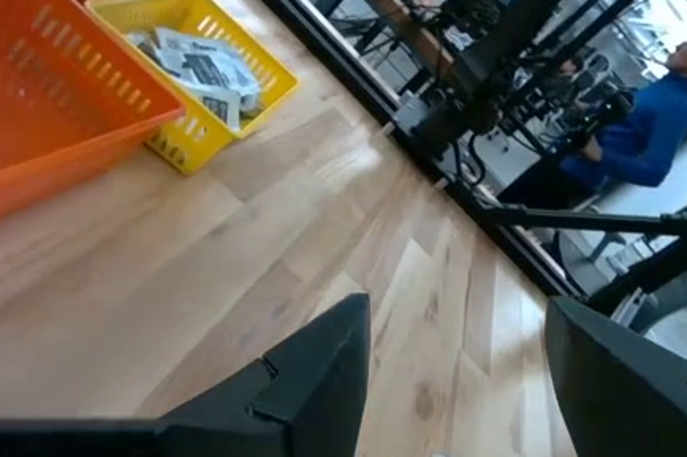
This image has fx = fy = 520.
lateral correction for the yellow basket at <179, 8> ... left: 0.193 metres
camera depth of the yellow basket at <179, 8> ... 0.402 metres
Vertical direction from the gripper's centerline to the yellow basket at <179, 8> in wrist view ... up
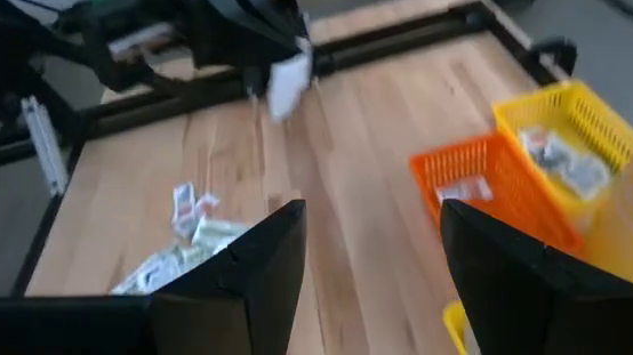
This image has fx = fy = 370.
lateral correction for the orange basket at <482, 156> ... right: 0.154 metres
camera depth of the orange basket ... 0.436 metres
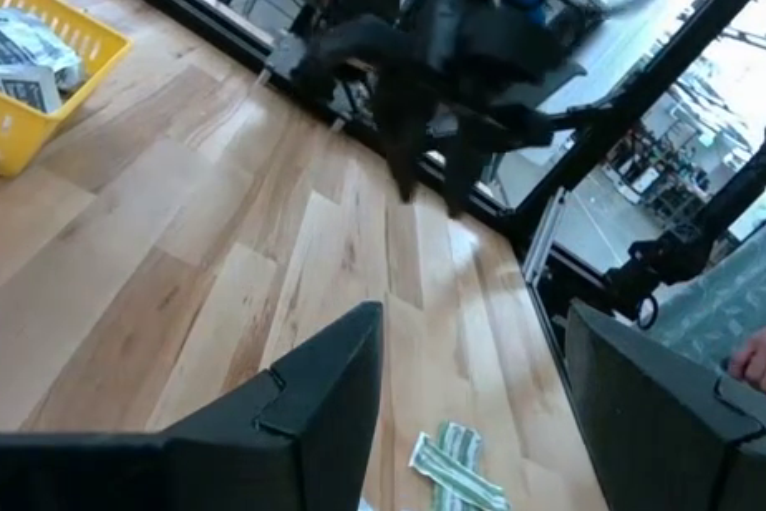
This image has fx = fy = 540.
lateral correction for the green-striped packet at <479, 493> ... right: 0.023 metres
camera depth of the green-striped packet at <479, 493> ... 0.358 metres
